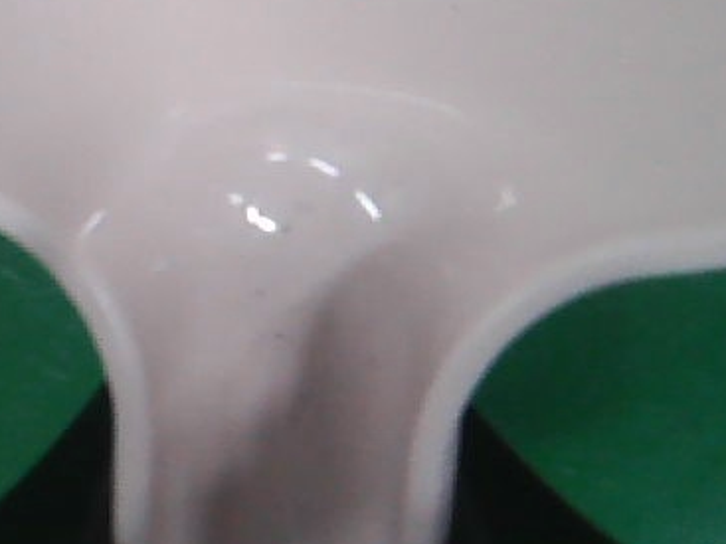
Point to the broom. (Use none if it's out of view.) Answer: none
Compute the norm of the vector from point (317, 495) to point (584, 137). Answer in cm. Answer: 4.9
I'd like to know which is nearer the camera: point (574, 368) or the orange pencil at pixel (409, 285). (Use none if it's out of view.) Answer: none
